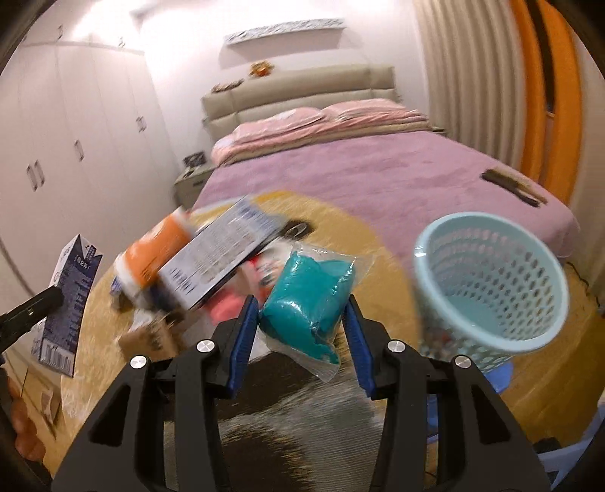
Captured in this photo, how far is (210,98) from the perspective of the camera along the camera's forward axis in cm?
169.8

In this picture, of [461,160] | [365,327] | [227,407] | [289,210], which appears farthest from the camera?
[461,160]

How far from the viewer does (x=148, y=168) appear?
1.59 metres

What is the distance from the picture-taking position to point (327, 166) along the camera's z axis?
3.591 ft

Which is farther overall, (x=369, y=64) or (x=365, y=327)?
(x=369, y=64)

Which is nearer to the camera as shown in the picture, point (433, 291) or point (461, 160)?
point (433, 291)

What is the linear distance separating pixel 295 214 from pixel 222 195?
0.81m

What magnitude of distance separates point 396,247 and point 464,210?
1.072 feet

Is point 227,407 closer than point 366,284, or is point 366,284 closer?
point 227,407

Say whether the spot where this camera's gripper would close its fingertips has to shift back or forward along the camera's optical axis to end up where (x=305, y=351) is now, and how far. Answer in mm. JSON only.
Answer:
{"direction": "back", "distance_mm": 28}

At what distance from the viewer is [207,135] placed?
6.790 feet

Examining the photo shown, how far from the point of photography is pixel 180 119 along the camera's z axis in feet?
6.27

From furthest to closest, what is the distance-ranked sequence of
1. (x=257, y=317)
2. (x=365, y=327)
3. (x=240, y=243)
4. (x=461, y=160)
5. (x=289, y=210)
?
(x=461, y=160), (x=289, y=210), (x=240, y=243), (x=257, y=317), (x=365, y=327)

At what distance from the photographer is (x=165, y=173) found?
1.89 meters

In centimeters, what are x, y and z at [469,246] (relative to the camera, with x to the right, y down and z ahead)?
(31.5, 0.1, 35.8)

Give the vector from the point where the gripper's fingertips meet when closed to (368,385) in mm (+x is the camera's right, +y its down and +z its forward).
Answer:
(21, 10, -63)

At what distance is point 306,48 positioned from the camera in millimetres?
1669

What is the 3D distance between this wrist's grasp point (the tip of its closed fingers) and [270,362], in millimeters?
101

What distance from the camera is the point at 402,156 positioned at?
3.508ft

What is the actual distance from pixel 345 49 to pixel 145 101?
2.01 metres

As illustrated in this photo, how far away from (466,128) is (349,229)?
86.47 inches

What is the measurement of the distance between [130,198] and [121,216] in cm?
19.1

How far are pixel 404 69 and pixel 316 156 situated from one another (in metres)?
1.85

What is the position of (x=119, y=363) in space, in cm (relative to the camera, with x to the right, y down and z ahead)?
(-24.0, 15.4, 20.4)

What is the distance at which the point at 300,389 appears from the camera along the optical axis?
0.17 metres

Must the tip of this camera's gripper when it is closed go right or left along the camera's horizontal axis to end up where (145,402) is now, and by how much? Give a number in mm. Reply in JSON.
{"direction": "left", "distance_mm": 49}

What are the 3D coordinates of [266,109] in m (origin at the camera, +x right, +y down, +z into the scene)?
(-0.320, -1.224, 1.819)
